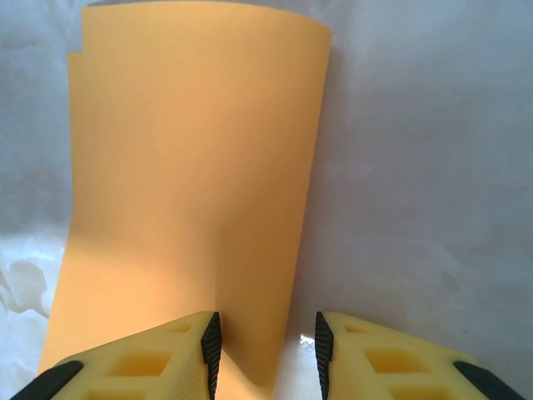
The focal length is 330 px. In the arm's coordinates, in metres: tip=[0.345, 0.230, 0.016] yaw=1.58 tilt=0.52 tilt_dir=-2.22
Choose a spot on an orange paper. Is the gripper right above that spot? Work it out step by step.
Orange paper: at (196, 95)
Spot straight below the gripper: (271, 323)
Offset right in the image ≈ -0.022 m
Offset up in the image ≈ 0.065 m
Image right, in the arm's axes = (cos(yaw), sin(yaw)) = (cos(1.58), sin(1.58)) = (-0.009, 1.000)
Image up, in the arm's axes = (-sin(yaw), cos(yaw)) = (-1.000, -0.009)
Move = offset right × image right + offset up × image up = -0.022 × (-0.009, 1.000) + 0.065 × (-1.000, -0.009) = (-0.065, -0.023) m
Target = tip + move = (0.345, 0.230) + (-0.065, -0.023) = (0.280, 0.207) m
Distance to move = √((-0.065)² + (-0.023)²) = 0.069 m
Lined up (within 0.02 m)? 0.069 ≥ 0.02, so no
